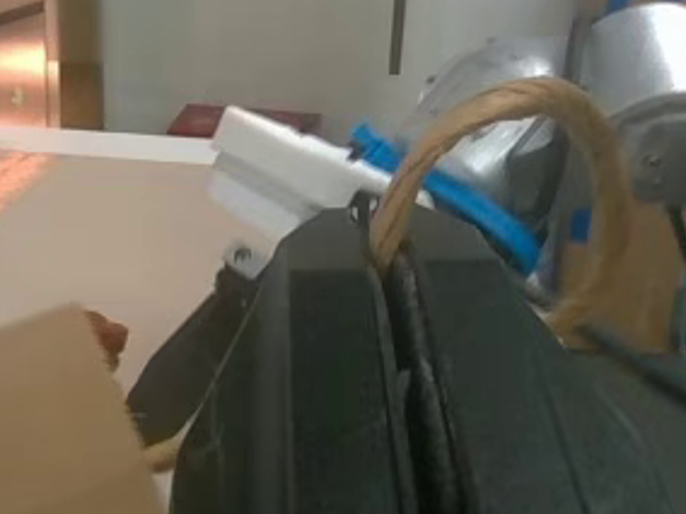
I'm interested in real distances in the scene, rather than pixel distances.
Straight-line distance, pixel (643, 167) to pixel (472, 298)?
~26.5 centimetres.
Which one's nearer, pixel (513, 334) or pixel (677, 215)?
Pixel (513, 334).
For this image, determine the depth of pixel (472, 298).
~7.4 centimetres.
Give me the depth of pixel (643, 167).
~32.1 centimetres.
